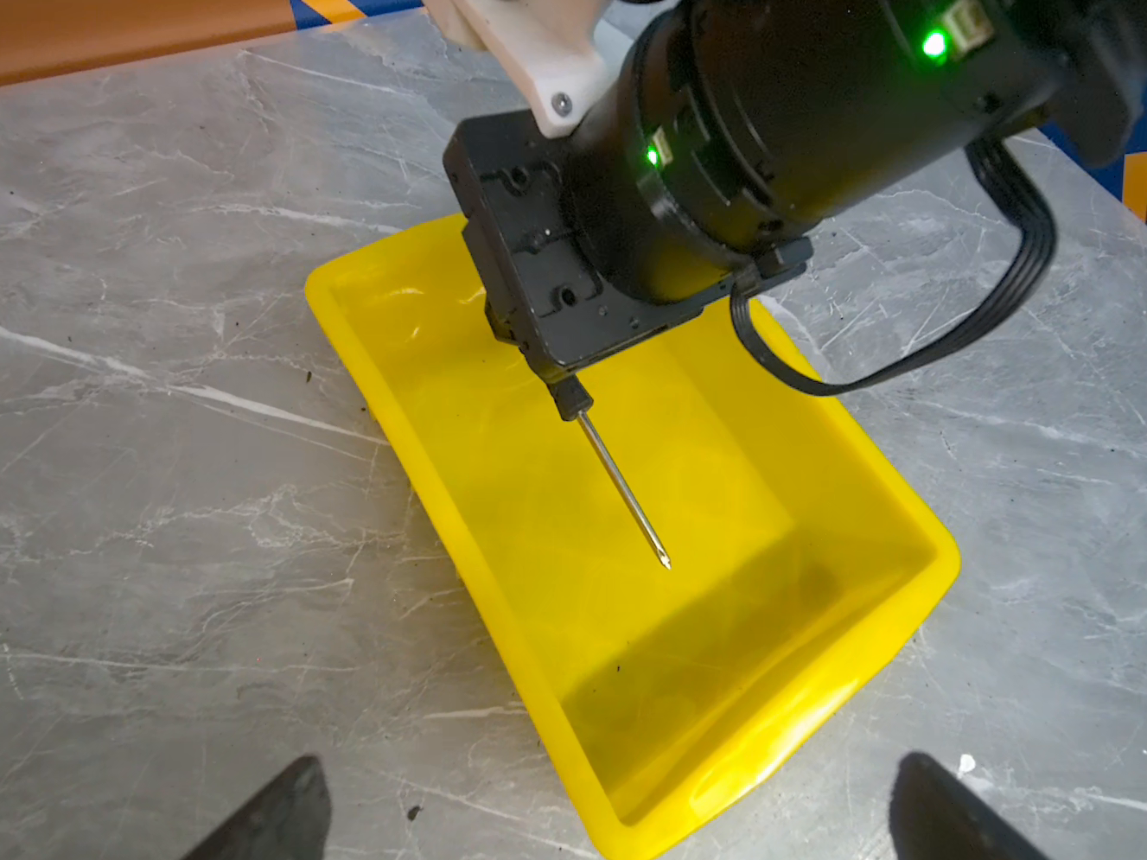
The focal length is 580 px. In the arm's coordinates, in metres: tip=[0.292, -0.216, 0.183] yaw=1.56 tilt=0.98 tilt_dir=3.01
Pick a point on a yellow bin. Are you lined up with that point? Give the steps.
Yellow bin: at (678, 673)
Where the gripper would land if lowered vertically: (561, 795)
Gap right in the picture ≈ 0.058 m
Gap up in the picture ≈ 0.045 m
Picture right, in the arm's axes = (cos(yaw), sin(yaw)) = (cos(1.56), sin(1.56)) = (0.011, 1.000)
Picture up, in the arm's axes = (-sin(yaw), cos(yaw)) = (-1.000, 0.011)
Move = gap right × picture right + gap up × picture up = 0.058 × (0.011, 1.000) + 0.045 × (-1.000, 0.011) = (-0.044, 0.058) m
New position = tip + move = (0.292, -0.216) + (-0.044, 0.058) = (0.248, -0.158) m
Length of the move = √((-0.044)² + 0.058²) = 0.073 m
Lined up (within 0.02 m)? 0.073 ≥ 0.02, so no
